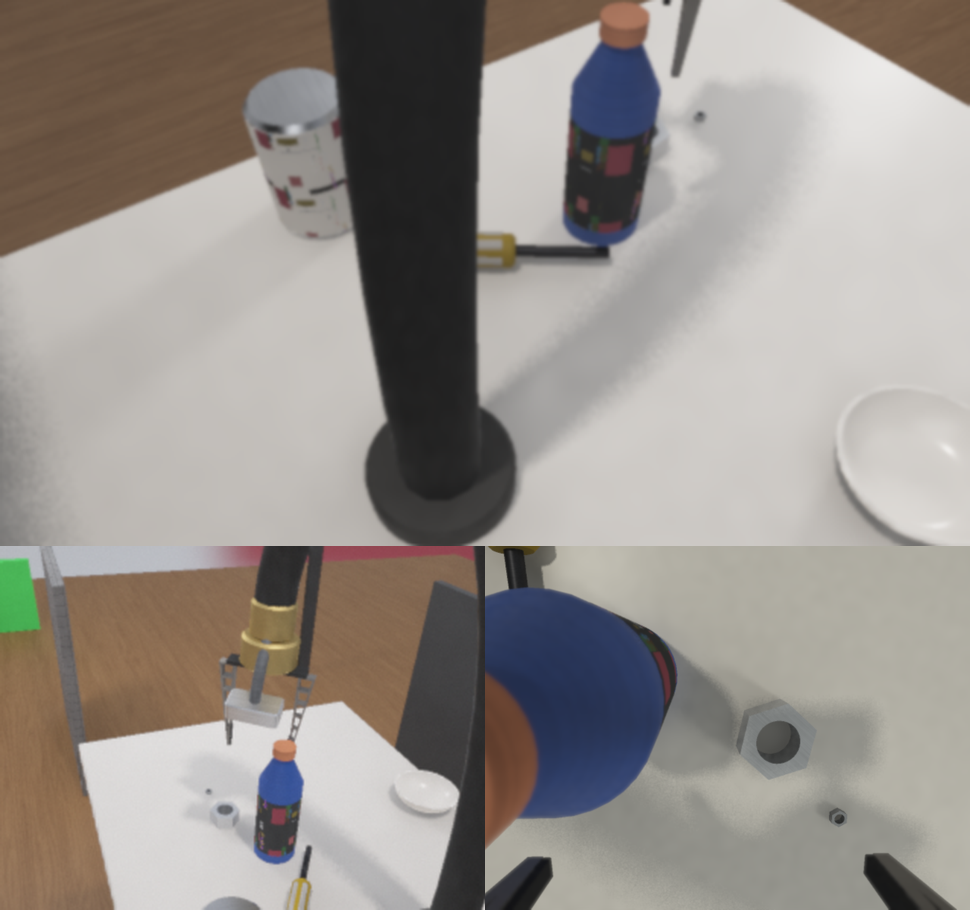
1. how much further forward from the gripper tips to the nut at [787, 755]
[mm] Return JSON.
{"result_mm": 125}
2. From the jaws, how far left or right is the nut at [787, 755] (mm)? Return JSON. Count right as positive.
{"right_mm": 46}
